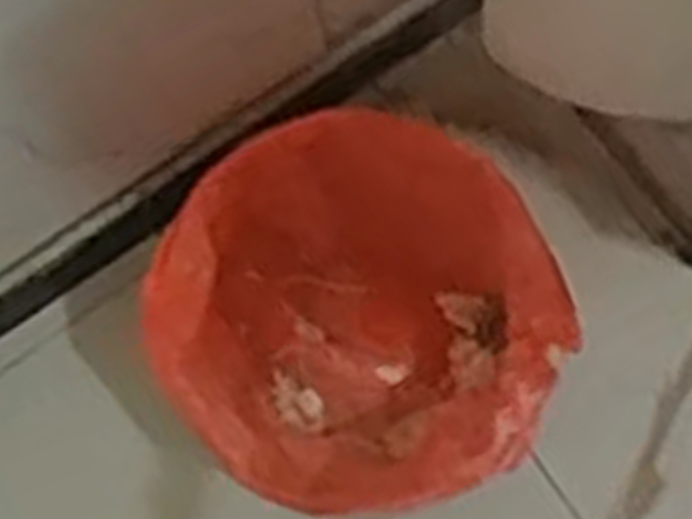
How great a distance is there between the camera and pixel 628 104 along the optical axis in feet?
3.283

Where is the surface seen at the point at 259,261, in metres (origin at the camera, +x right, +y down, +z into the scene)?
(-0.064, 0.001, 1.167)

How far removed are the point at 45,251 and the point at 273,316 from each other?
0.578ft

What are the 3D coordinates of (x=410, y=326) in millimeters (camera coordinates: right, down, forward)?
(49, 51, 1205)

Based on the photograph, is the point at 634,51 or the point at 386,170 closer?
the point at 634,51

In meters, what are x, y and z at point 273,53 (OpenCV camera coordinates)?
(-0.052, -0.148, 1.130)

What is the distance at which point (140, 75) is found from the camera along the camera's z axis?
3.391 ft

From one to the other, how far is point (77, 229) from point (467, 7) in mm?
355

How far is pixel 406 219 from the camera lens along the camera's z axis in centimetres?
118.4

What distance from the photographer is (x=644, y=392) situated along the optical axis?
1239mm

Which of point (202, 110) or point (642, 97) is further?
point (202, 110)

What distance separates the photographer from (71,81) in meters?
0.974

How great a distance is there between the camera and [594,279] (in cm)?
123.8

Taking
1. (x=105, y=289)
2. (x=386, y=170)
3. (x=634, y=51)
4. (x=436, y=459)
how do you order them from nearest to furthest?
(x=634, y=51) < (x=436, y=459) < (x=386, y=170) < (x=105, y=289)

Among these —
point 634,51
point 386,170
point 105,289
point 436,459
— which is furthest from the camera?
point 105,289

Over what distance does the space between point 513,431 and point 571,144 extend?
304 millimetres

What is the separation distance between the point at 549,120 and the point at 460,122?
0.289 ft

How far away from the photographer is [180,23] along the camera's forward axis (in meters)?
1.009

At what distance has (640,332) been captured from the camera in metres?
1.234

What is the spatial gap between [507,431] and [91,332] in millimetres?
409

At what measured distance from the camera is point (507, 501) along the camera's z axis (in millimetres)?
1290

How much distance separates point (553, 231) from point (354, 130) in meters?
0.198

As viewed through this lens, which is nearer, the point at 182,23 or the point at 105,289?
the point at 182,23
